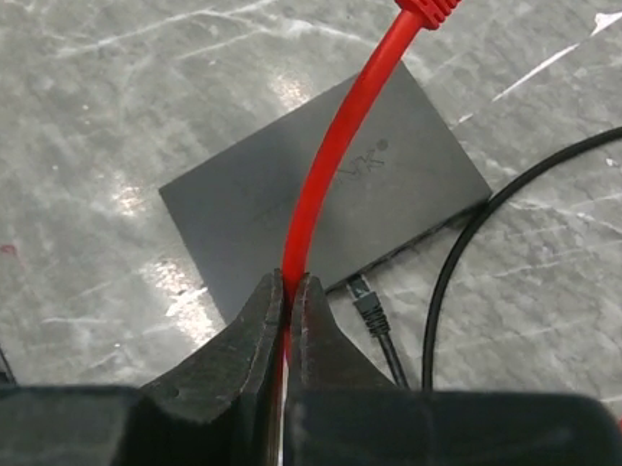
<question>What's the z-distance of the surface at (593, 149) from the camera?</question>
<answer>I'd say 32.2 cm.</answer>
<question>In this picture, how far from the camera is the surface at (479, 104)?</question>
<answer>The surface at (479, 104) sits about 33.7 cm away.</answer>
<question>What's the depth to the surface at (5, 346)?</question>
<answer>It's about 34.5 cm away.</answer>
